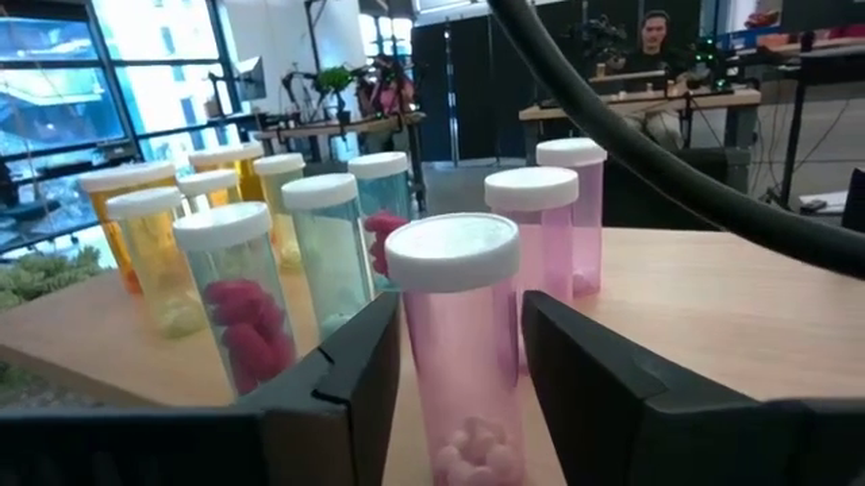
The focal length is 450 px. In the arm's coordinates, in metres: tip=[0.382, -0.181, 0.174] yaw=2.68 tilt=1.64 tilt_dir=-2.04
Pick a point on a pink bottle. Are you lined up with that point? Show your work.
Pink bottle: at (460, 343)
Spot straight below the gripper: (472, 315)
Gap right in the image ≈ -0.004 m
Gap up in the image ≈ -0.013 m
Image right, in the arm's axes = (cos(yaw), sin(yaw)) = (cos(2.68), sin(2.68)) = (-0.895, 0.445)
Image up, in the arm's axes = (-sin(yaw), cos(yaw)) = (-0.445, -0.895)
Move = gap right × image right + gap up × image up = -0.004 × (-0.895, 0.445) + (-0.013) × (-0.445, -0.895) = (0.009, 0.010) m
Goal = tip + move = (0.382, -0.181) + (0.009, 0.010) = (0.391, -0.171) m
Distance to move = √(0.009² + 0.010²) = 0.013 m
Lined up (within 0.02 m)? 0.013 < 0.02, so yes
